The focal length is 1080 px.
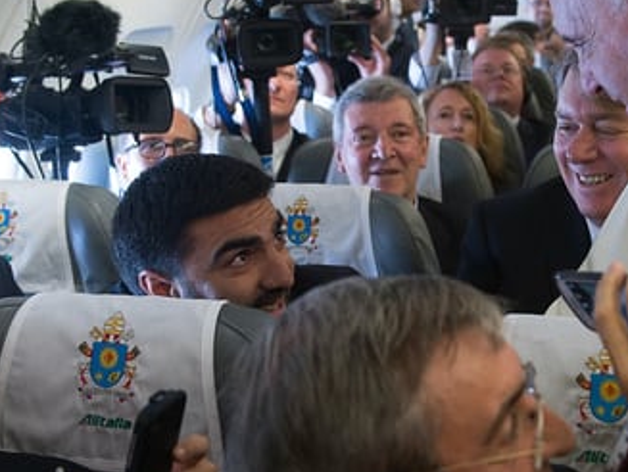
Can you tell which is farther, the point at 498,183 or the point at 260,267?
the point at 498,183

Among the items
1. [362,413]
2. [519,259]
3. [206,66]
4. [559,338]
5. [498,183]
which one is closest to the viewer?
[362,413]

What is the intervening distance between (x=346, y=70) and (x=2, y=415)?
4.84m

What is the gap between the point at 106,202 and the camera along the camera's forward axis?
163 inches

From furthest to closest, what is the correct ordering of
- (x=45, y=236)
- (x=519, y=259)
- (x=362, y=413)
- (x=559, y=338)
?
(x=45, y=236) > (x=519, y=259) > (x=559, y=338) > (x=362, y=413)

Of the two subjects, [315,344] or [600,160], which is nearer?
[315,344]

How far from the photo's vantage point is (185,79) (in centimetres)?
957

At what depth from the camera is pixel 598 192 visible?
287 cm

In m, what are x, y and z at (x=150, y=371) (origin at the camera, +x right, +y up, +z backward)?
(-0.30, -0.25, -2.03)

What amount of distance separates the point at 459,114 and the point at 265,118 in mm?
1007

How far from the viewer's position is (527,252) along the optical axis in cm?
321

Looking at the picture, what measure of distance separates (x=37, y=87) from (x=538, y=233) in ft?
7.27

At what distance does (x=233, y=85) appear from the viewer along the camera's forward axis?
495 cm

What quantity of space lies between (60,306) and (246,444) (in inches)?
34.8

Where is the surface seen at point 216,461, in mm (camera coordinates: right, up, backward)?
(-179, -414, -1972)

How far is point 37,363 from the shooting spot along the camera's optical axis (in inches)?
82.9

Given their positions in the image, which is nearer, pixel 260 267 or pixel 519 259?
pixel 260 267

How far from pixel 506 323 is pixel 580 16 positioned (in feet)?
1.87

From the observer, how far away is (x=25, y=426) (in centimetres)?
209

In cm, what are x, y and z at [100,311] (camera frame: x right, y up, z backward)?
(-41, -15, -212)

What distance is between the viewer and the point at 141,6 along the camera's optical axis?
26.4 feet

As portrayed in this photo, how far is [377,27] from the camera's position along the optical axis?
7.01 m

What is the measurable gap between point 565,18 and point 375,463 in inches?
40.5
